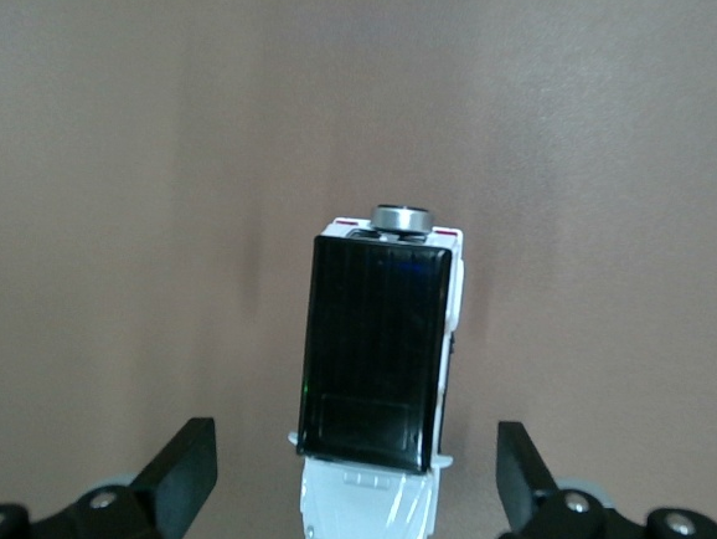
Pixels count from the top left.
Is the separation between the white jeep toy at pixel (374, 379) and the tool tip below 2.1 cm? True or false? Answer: False.
